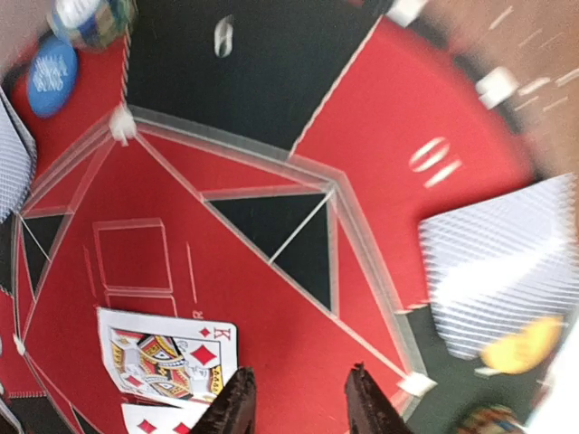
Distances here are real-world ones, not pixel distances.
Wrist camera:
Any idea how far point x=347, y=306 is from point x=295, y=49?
Around 0.122 metres
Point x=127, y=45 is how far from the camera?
Around 0.130 metres
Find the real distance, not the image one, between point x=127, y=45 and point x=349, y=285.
Around 0.173 metres
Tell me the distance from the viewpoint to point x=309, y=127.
Around 0.129 metres
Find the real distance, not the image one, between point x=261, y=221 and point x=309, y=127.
Around 0.047 metres
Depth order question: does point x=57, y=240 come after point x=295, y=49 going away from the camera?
Yep
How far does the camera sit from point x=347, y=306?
Around 0.138 metres
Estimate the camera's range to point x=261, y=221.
Around 0.136 metres
